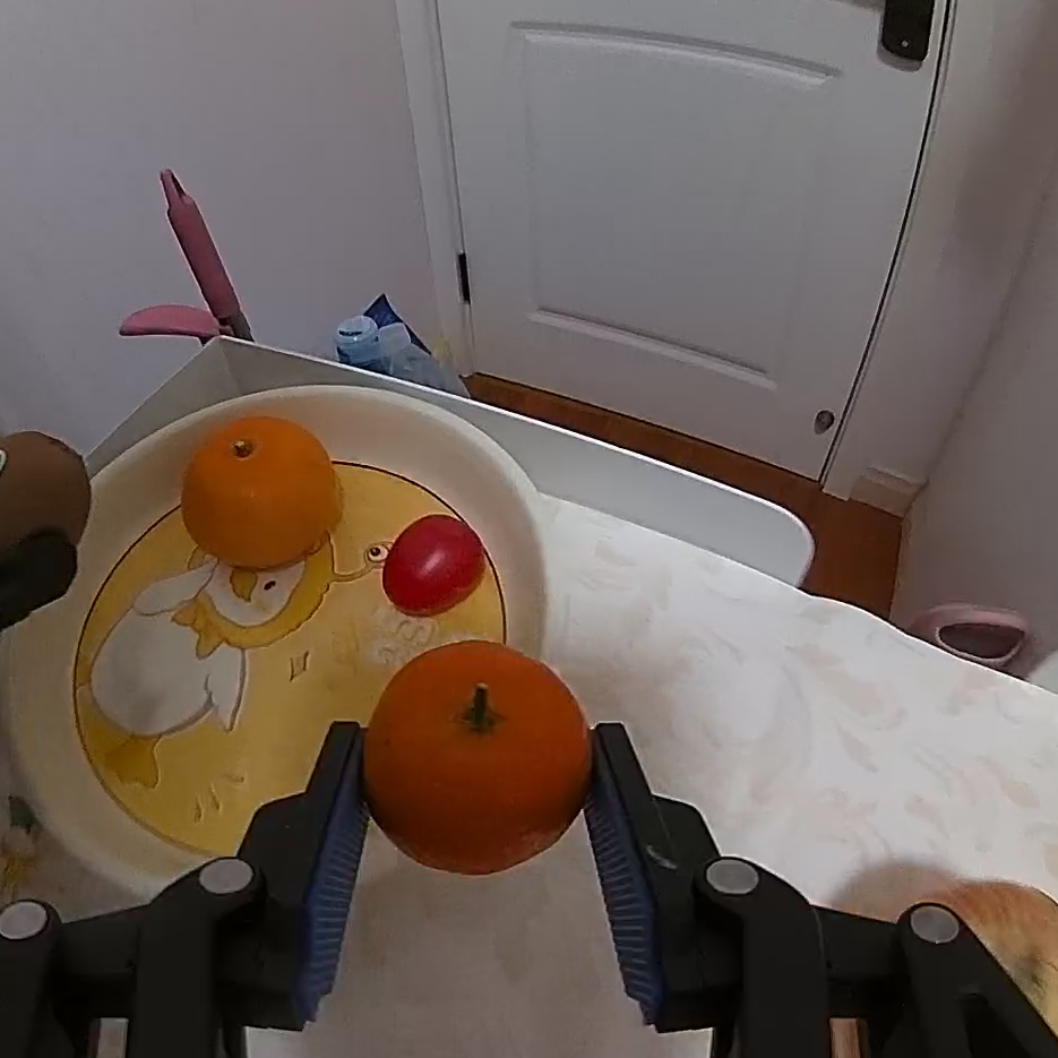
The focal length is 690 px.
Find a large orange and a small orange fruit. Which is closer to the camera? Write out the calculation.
Large orange: at (479, 739), depth ≈ 10.2 cm
Small orange fruit: at (258, 489), depth ≈ 22.4 cm
Compare the depths: 10.2 < 22.4
Closer to the camera: large orange
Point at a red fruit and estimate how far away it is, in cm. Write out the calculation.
Position in the image: (435, 566)
Opposite edges: (394, 605), (470, 529)
Size in the image = √((470 − 394)² + (605 − 529)²) = 107 px
Physical size ≈ 3.5 cm
Depth = focal length × physical size / size in the image = 690 × 3.5 / 107 = 22.6 cm
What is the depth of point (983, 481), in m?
0.748
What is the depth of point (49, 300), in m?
0.602
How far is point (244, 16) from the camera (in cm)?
62.6
